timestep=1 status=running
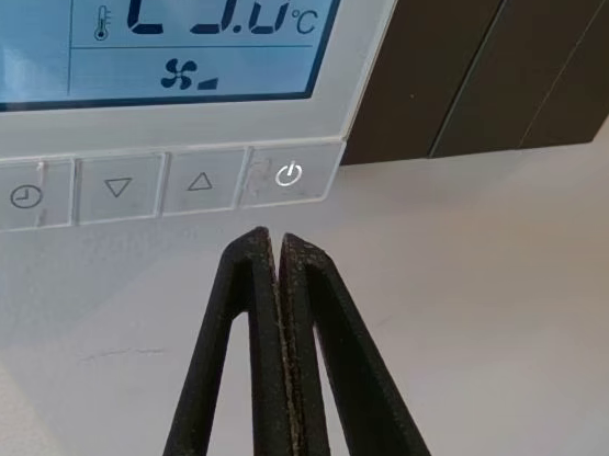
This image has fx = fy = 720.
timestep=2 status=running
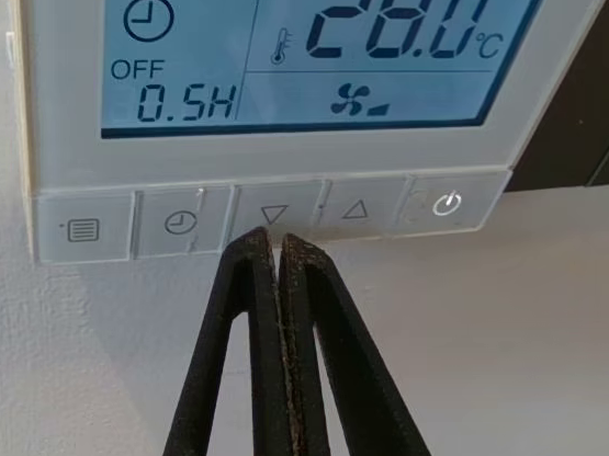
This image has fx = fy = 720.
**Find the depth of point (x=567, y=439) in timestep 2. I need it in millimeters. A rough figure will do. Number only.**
288

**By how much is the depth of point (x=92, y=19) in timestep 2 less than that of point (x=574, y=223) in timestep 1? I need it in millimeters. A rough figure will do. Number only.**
150

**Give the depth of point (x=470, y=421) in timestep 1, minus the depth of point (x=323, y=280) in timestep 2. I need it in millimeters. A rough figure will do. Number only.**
201

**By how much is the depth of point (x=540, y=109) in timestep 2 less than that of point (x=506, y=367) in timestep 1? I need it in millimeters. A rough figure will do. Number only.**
166

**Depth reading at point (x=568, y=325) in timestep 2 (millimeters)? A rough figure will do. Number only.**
225

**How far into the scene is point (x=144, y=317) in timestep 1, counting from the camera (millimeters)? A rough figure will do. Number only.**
179

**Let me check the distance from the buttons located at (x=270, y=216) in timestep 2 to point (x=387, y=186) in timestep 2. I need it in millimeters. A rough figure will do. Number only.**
21

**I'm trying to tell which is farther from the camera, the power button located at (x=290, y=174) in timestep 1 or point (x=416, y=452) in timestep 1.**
power button located at (x=290, y=174) in timestep 1

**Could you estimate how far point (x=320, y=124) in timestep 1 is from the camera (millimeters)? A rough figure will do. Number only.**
138

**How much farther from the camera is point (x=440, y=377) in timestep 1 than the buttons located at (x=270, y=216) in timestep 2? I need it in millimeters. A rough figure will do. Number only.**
156

